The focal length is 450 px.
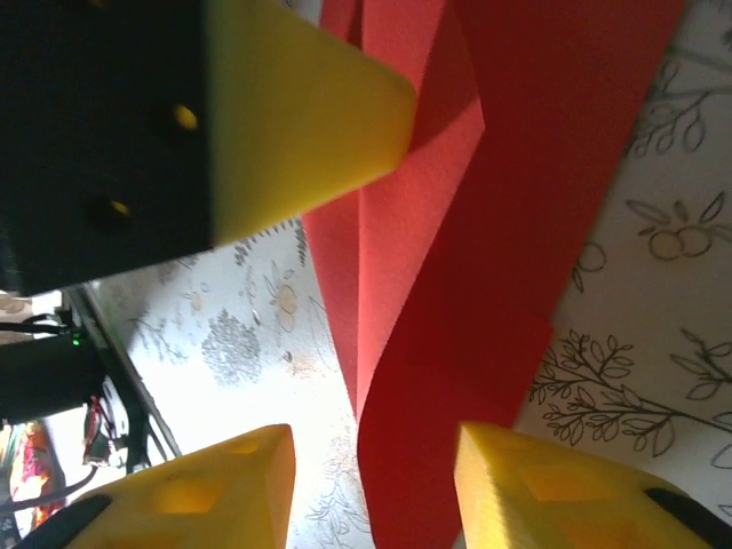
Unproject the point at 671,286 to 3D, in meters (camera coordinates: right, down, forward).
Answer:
(0.052, 0.002, 0.076)

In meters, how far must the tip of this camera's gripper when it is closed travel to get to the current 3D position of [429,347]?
0.025

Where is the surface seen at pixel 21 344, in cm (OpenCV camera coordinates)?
(-25.9, 5.3, 32.8)

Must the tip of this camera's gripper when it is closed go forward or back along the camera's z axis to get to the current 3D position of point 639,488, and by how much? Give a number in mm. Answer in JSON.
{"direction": "back", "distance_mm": 30}

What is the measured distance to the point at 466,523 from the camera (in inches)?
3.38

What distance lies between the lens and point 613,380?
8.5cm

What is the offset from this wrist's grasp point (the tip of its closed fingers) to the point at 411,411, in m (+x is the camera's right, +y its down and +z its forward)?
(0.009, -0.002, 0.017)

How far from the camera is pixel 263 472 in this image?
0.071 meters

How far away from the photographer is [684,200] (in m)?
0.074

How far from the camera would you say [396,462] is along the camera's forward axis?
11.6 cm

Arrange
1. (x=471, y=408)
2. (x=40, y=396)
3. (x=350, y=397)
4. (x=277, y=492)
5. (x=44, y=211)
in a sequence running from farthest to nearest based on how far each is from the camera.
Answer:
(x=40, y=396) → (x=350, y=397) → (x=471, y=408) → (x=277, y=492) → (x=44, y=211)

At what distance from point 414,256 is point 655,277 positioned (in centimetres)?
4.6

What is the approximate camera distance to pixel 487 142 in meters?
0.088

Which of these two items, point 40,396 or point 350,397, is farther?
point 40,396

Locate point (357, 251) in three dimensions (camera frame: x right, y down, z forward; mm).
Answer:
(-3, -6, 125)

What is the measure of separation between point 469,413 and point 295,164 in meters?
0.072

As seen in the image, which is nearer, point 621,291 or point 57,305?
point 621,291

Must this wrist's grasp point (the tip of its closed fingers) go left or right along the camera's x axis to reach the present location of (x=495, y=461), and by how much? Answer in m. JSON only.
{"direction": "right", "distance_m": 0.019}

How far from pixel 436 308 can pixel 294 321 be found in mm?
74

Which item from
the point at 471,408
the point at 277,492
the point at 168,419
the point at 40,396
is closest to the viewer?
the point at 277,492

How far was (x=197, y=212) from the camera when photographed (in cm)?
6.3

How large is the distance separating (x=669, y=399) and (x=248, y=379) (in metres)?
0.155

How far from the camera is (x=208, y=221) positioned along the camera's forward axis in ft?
0.209

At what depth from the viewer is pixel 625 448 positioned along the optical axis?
8.5 centimetres

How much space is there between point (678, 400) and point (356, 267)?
79mm

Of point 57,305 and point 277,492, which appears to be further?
point 57,305

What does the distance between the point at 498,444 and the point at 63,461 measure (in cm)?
68.2
